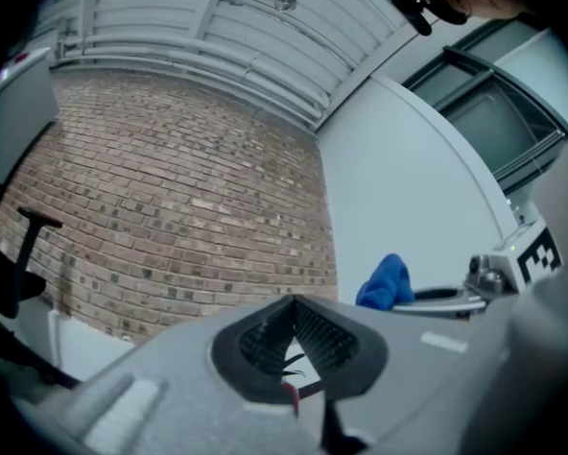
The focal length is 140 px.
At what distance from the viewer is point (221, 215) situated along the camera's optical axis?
29.23 inches

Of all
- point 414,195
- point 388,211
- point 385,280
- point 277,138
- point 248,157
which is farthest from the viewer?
point 277,138

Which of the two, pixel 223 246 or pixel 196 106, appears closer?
pixel 223 246

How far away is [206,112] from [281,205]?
1008 mm

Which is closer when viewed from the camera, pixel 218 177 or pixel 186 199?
pixel 186 199

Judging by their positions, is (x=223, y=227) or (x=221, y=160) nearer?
(x=223, y=227)

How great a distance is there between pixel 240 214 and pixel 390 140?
1209mm

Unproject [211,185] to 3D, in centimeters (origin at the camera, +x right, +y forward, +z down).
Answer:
(-42.0, 76.7, -24.0)

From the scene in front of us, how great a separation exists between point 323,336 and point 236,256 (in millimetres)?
704

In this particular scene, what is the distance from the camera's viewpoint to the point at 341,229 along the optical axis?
1.108m

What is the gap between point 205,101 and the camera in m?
0.944

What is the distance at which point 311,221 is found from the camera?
108.6cm

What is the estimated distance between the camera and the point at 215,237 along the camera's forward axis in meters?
0.690

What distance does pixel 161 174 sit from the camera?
624mm

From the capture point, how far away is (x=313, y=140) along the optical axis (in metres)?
1.614

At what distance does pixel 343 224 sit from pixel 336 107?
1437 millimetres

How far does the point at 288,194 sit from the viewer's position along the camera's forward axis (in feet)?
3.471

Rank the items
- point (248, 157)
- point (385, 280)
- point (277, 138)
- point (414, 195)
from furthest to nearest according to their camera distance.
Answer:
point (277, 138), point (248, 157), point (414, 195), point (385, 280)

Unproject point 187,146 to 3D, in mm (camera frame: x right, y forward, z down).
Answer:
(-620, 750, -516)

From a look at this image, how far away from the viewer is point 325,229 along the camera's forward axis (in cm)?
113.8

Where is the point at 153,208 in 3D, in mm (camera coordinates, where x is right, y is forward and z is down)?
(-635, 564, -88)

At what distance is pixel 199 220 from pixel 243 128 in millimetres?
901

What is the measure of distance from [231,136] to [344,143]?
1067mm
